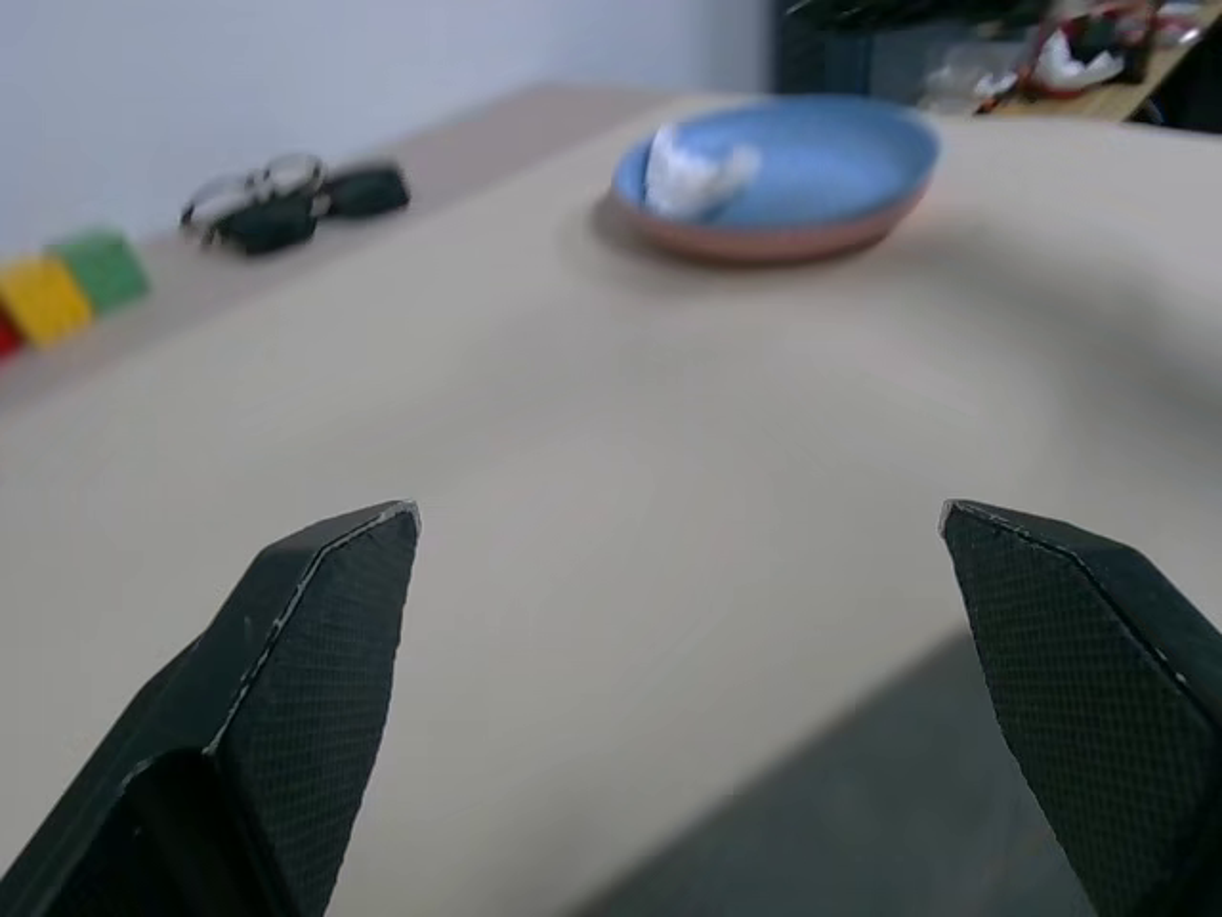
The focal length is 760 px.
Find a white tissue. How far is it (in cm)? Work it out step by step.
Location: (684, 182)
Edges: (647, 166), (740, 190)
Apparent span = √((740 - 647)² + (190 - 166)²) = 96 px
Real span ≈ 6.1 cm
Distance from the camera = focal length · real span / apparent span = 760 · 6.1 / 96 = 48.3 cm
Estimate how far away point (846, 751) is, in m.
0.202
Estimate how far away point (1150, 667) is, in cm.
6.3
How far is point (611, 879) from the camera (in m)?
0.182
